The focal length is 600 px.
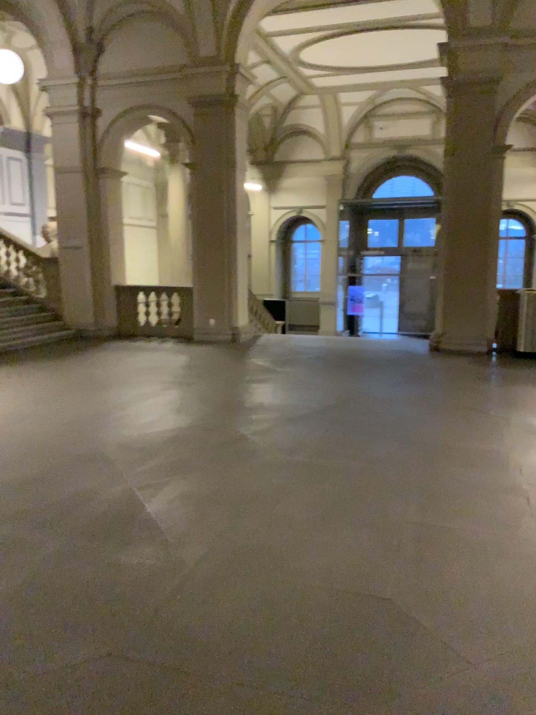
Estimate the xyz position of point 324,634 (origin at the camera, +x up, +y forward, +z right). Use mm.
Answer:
(-1184, 2484, 237)

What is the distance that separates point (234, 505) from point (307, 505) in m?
0.46

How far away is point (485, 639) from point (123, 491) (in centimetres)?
242

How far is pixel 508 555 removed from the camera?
10.2 feet

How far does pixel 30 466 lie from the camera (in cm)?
441

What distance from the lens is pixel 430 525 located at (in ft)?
11.4

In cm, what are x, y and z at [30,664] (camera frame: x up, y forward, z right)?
(-121, 229, -91)

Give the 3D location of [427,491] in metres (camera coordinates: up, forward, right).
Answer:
(-0.94, 3.96, 1.06)

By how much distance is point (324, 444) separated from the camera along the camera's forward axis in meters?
4.96

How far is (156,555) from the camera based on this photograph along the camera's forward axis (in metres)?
3.12

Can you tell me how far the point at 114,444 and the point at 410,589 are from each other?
2883 mm

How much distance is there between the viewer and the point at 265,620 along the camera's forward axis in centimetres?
258

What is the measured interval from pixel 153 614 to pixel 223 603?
312 millimetres

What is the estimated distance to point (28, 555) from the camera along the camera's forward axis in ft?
10.3

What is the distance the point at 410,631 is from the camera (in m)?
2.50

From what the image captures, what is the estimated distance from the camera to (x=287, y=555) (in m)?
3.12
